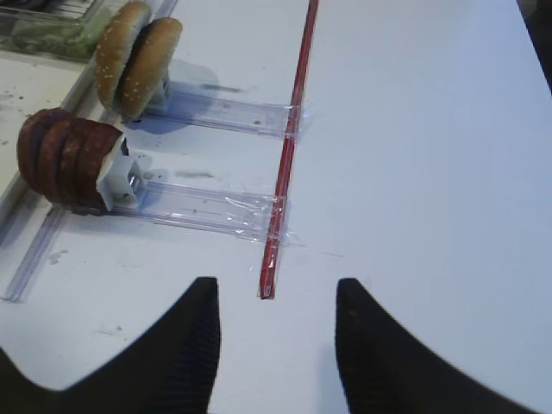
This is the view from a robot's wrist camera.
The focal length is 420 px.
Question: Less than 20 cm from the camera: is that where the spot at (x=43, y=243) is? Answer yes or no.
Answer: no

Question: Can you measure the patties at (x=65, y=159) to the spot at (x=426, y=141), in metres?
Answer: 0.304

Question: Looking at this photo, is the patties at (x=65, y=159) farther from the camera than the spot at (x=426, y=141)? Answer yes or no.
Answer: no

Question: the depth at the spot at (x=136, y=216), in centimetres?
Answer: 32.8

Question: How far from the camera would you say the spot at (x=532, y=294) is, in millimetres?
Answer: 312

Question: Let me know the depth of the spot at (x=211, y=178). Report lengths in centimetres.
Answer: 35.5

